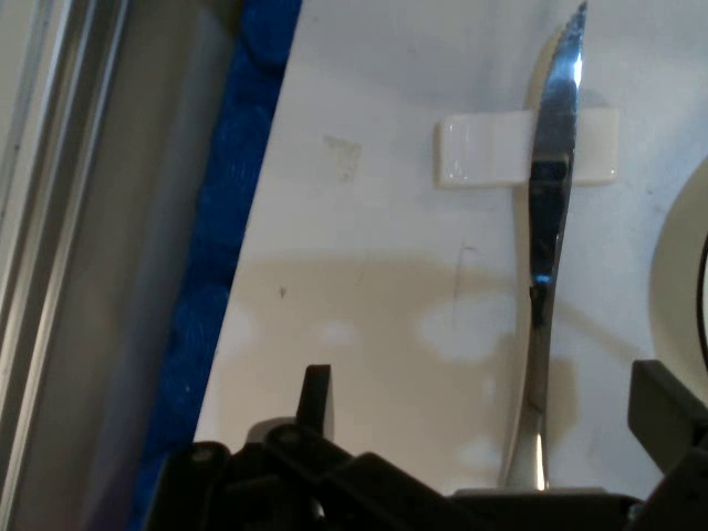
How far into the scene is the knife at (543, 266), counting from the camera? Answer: The camera is 29.4 centimeters from the knife at (543, 266).
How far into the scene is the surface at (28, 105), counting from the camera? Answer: The camera is 35.2 centimeters from the surface at (28, 105).
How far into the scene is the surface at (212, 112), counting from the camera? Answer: The camera is 58.3 centimeters from the surface at (212, 112).
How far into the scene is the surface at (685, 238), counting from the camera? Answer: The camera is 28.7 centimeters from the surface at (685, 238).
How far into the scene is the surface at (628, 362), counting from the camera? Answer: The camera is 29.3 centimeters from the surface at (628, 362).
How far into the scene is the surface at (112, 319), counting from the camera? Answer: The camera is 49.1 centimeters from the surface at (112, 319).
